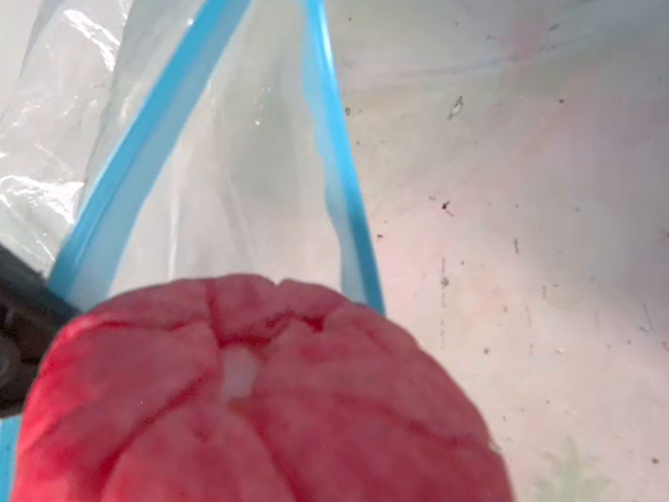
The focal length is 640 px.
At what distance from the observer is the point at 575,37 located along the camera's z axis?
235 millimetres

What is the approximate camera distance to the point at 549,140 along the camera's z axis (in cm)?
23.2

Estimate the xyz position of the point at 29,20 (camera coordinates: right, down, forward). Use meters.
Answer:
(-0.220, -0.155, 0.431)

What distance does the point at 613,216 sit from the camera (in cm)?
21.8

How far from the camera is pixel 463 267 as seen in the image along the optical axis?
0.24m

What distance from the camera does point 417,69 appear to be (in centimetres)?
26.4

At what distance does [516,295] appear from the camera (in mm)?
226

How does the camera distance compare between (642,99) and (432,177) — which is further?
(432,177)

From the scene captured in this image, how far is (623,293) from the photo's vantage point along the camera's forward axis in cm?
21.2

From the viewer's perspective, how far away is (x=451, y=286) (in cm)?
23.8

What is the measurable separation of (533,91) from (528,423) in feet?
0.35

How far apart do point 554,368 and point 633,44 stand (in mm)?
104

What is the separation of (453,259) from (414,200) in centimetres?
2.7

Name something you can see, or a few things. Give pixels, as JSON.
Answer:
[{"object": "light blue zipper", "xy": [177, 73]}]

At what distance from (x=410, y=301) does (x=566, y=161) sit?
0.226 ft

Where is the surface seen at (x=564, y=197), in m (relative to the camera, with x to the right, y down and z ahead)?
(0.074, -0.017, 0.226)

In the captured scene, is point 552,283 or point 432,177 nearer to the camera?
point 552,283
